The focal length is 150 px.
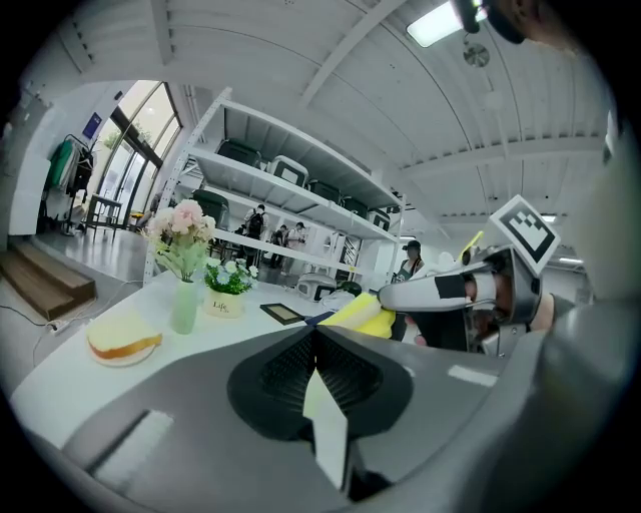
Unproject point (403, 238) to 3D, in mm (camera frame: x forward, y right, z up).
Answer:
(4894, 2981, 537)

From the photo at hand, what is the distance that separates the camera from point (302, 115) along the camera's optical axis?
4.863 ft

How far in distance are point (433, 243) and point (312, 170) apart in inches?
188.86

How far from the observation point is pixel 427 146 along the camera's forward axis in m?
1.630

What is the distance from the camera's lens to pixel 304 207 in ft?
4.370

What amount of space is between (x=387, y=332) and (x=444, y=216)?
15.054 ft

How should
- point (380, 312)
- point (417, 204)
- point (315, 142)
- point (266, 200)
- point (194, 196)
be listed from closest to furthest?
point (380, 312) < point (194, 196) < point (315, 142) < point (266, 200) < point (417, 204)

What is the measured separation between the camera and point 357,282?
2020 mm

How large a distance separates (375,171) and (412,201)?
1.118 meters

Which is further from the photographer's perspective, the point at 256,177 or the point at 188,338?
the point at 256,177

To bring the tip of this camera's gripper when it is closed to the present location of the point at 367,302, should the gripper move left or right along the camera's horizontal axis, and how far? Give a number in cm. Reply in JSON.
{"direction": "right", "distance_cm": 4.0}

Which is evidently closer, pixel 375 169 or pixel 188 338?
pixel 188 338

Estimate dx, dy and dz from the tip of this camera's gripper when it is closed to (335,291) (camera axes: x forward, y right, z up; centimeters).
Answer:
(136.8, 15.8, -31.6)

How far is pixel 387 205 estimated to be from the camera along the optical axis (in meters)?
1.694

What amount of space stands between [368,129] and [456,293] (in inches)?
99.22

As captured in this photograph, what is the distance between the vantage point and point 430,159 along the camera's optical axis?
6.033ft

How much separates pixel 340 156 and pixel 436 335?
1.305 metres

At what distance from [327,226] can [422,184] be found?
7.647 feet

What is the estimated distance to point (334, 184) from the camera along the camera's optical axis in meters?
1.558

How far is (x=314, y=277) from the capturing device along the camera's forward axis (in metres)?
1.386

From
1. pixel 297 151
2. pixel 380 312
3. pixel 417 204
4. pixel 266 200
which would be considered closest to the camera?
pixel 380 312

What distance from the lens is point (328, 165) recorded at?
1.247m

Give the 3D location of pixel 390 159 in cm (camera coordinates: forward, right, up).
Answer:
(219.1, 122.4, 161.4)

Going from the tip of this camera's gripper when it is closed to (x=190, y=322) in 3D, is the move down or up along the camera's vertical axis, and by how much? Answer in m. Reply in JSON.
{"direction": "down", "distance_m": 0.105}

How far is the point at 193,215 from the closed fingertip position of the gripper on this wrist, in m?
0.351

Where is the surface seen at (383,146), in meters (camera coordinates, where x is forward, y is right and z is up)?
(1.966, 1.013, 1.684)
